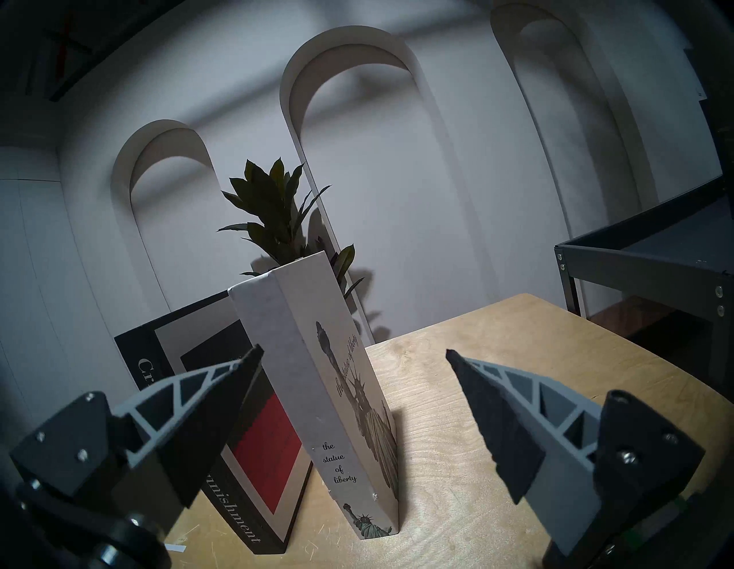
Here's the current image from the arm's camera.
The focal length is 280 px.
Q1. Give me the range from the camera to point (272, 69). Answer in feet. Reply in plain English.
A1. Looking through the camera, point (272, 69) is about 5ft away.

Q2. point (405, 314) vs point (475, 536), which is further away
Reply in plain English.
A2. Between point (475, 536) and point (405, 314), the one that lies farther from the camera is point (405, 314).

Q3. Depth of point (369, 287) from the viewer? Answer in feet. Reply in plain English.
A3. Point (369, 287) has a depth from the camera of 6ft.

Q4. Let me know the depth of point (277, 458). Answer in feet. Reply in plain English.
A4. From the viewpoint of this photo, point (277, 458) is 1ft away.

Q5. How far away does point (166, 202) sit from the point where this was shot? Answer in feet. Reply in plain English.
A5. The z-distance from the camera to point (166, 202) is 6ft.

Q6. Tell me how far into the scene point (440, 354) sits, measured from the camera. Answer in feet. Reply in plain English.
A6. From where the picture was taken, point (440, 354) is about 2ft away.

